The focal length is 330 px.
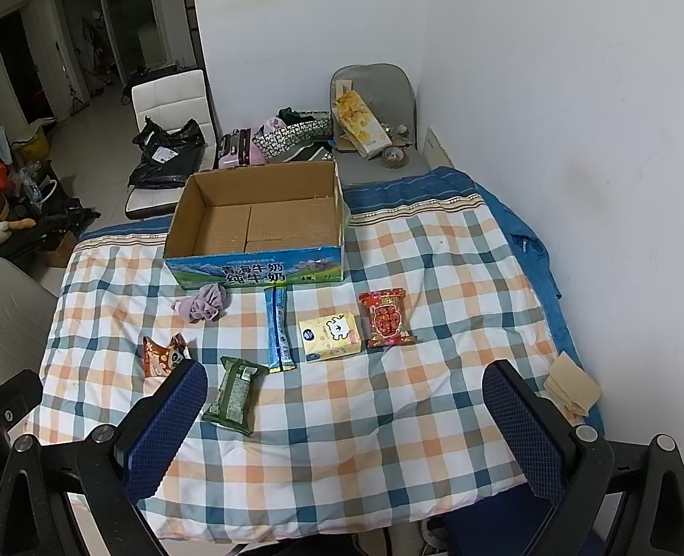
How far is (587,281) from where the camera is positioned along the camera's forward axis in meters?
0.524

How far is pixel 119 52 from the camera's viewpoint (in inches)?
112.85

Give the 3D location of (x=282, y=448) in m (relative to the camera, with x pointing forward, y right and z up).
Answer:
(0.458, -0.091, -0.264)

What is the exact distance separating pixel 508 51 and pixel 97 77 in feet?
17.803

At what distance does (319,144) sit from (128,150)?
80.65 inches

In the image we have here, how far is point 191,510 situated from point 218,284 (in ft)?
1.340

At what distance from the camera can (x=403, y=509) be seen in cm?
41.6

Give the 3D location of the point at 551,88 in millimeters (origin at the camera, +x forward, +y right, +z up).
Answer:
(515, 449, 400)

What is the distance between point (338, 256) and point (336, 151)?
39.01 inches

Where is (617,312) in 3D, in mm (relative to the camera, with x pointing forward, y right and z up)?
(442, 498, -68)

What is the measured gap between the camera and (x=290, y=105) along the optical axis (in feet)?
4.603

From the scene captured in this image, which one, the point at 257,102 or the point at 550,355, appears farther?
the point at 257,102

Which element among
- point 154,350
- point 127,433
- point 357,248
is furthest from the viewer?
point 357,248

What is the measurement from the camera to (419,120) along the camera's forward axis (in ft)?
4.707

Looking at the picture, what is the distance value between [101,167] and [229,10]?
2.009 meters

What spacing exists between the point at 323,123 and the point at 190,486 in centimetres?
141.7

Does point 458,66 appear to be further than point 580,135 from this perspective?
Yes

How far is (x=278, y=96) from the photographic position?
1361 millimetres

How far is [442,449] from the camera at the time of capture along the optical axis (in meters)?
0.468

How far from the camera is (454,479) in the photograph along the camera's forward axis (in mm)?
437

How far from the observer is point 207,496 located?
399 mm

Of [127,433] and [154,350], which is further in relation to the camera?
[154,350]

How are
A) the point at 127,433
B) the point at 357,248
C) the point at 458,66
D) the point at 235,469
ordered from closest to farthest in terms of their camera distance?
1. the point at 127,433
2. the point at 235,469
3. the point at 357,248
4. the point at 458,66
